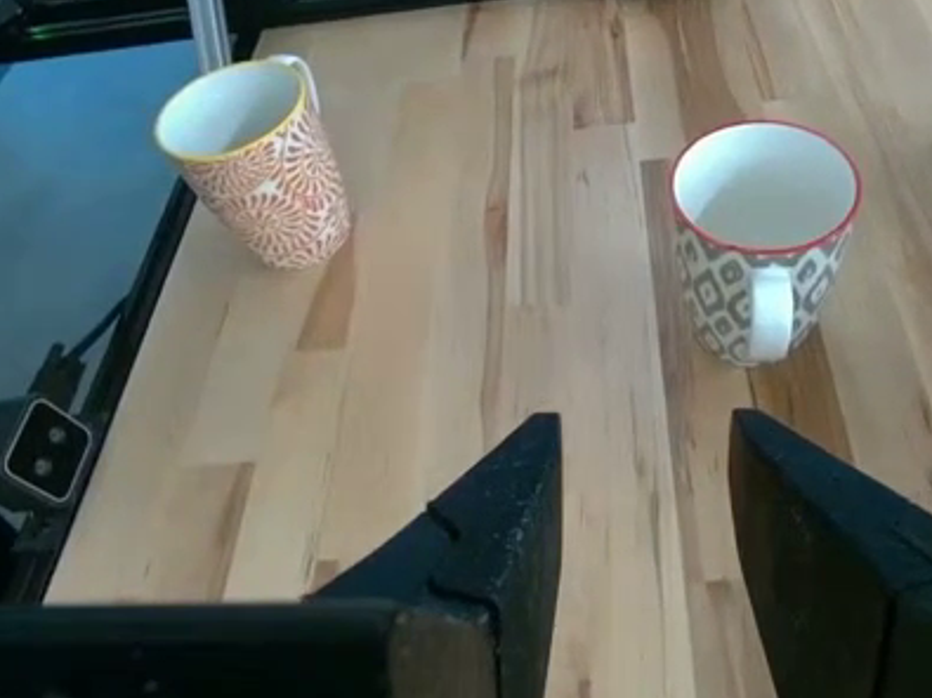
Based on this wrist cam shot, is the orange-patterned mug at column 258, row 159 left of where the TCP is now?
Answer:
yep
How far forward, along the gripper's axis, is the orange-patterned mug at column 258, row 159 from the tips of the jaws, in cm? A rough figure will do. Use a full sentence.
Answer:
Projected onto the approach axis, the distance from the fingertips to the orange-patterned mug at column 258, row 159 comes to 32 centimetres.
